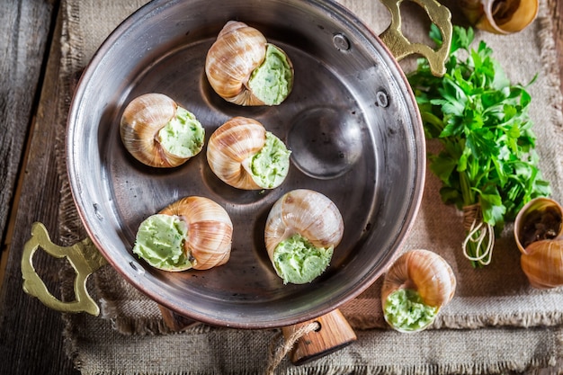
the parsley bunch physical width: 5cm
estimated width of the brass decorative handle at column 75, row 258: 4cm
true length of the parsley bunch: 12cm
